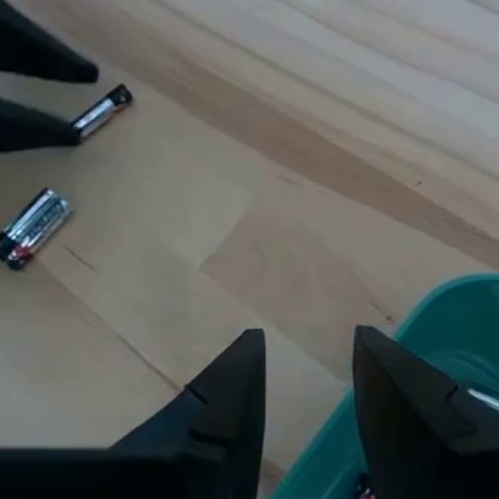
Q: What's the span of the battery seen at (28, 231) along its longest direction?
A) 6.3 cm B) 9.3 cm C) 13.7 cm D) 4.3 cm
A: D
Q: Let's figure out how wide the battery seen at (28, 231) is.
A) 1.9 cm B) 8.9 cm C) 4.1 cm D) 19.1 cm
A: A
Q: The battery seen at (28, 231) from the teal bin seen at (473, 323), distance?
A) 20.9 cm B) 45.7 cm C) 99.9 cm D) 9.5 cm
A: A
